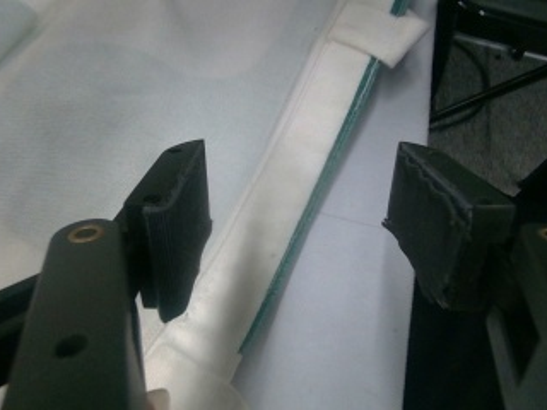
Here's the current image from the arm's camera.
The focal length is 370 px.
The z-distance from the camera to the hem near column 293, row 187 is 15.2 cm.
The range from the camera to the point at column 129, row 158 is 15.4 cm.
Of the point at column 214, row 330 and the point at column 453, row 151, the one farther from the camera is the point at column 453, row 151.
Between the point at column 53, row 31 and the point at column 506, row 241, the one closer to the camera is the point at column 506, row 241.
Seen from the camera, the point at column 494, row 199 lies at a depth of 7.8 cm.
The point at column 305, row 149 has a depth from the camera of 15.9 cm.
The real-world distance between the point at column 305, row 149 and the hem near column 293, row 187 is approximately 1.9 cm.
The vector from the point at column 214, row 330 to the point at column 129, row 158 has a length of 7.9 cm.
